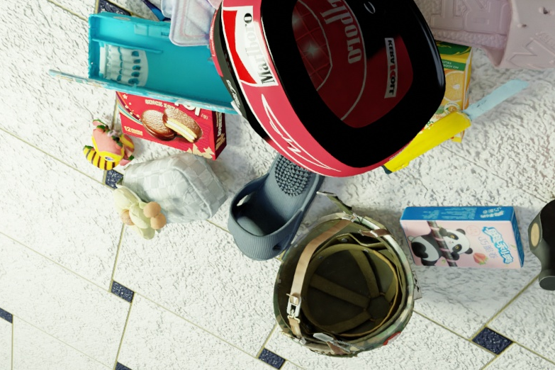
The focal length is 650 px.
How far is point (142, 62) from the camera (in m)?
0.750
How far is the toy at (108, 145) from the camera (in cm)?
102.2
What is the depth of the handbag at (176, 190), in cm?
98.1
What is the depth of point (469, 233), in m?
0.871
